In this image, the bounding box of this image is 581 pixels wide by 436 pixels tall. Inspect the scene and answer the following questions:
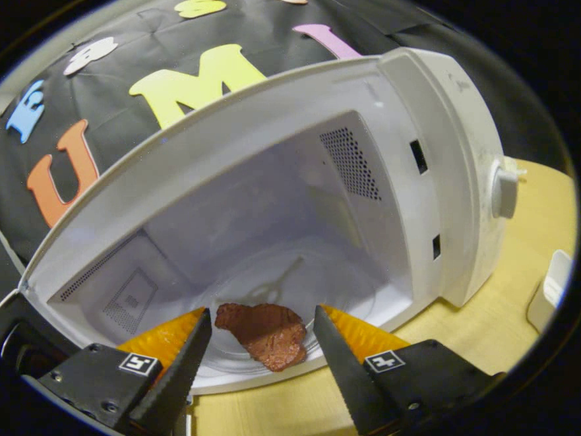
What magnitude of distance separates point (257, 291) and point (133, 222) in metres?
0.21

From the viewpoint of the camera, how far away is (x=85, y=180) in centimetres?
35.8

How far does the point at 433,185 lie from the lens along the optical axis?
0.11 meters

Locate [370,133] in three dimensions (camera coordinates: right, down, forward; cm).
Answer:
(4.4, -5.1, 9.9)

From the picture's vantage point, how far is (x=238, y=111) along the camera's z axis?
0.08 meters

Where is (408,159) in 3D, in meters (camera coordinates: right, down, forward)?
(0.071, -0.039, 0.106)

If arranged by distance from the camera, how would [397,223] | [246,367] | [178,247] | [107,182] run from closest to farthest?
1. [107,182]
2. [397,223]
3. [246,367]
4. [178,247]

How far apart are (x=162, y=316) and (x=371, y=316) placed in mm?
251

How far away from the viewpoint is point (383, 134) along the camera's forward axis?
0.10 metres

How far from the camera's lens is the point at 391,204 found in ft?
0.40

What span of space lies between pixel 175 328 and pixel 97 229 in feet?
0.26

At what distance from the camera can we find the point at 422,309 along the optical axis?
16.0 centimetres

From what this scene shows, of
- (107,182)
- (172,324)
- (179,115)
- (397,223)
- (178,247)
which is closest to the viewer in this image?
(107,182)

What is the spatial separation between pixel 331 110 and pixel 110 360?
0.16 m

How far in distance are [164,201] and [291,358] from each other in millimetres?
164

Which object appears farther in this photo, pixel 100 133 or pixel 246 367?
pixel 100 133

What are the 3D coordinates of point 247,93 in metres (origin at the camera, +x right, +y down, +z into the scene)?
(-0.016, -0.060, 0.074)

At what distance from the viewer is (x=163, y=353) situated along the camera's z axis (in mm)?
67

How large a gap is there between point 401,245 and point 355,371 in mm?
100

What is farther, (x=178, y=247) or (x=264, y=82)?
(x=178, y=247)

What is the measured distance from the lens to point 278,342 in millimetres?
156

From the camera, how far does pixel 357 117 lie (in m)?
0.10

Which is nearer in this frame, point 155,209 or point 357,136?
point 155,209
